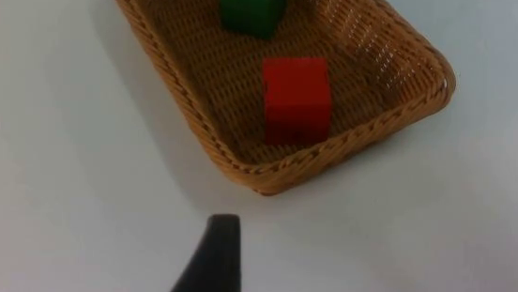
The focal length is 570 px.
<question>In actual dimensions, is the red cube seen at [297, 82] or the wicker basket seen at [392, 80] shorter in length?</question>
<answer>the red cube</answer>
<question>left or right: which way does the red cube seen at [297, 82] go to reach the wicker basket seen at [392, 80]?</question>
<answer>right</answer>
